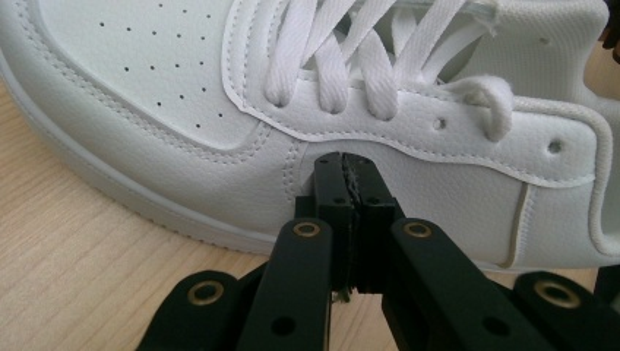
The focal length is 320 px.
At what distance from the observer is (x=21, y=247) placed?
0.113 m

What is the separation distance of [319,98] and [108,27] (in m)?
0.069

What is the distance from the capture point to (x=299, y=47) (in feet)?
0.334

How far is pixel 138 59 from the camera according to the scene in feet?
0.320

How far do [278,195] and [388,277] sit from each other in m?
0.048

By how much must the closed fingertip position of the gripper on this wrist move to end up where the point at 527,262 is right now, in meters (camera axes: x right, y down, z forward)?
(0.076, 0.028, 0.013)

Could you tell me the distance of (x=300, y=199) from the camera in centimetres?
9.5

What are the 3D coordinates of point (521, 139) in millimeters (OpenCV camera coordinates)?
(69, -11, 101)

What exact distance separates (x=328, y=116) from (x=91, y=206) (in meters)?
0.100

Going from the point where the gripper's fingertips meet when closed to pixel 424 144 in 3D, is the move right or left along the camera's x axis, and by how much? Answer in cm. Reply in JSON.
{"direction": "right", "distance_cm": 2.8}

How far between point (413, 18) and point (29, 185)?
0.155 meters

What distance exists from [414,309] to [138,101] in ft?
0.314

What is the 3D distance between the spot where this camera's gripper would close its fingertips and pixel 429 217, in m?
0.038

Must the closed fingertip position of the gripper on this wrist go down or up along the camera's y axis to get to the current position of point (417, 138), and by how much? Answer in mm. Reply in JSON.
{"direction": "up", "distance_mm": 19}

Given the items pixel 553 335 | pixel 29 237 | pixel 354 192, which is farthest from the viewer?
pixel 29 237

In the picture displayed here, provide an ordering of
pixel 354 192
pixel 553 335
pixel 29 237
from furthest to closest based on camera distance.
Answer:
pixel 29 237 > pixel 354 192 > pixel 553 335

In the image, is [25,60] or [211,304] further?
[25,60]

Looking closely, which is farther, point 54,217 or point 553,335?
point 54,217

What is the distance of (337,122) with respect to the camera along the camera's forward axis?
4.14 inches

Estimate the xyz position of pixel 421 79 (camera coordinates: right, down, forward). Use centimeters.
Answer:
(3.8, -3.2, 10.7)

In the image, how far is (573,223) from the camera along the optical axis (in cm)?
11.2

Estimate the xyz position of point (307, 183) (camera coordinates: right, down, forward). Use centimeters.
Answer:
(0.0, 0.3, 11.1)

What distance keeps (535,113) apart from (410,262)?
74 millimetres

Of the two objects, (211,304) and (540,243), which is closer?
(211,304)

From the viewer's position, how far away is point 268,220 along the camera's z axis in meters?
0.113

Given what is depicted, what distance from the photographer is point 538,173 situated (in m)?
0.104

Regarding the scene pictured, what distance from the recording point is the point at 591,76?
0.991 feet
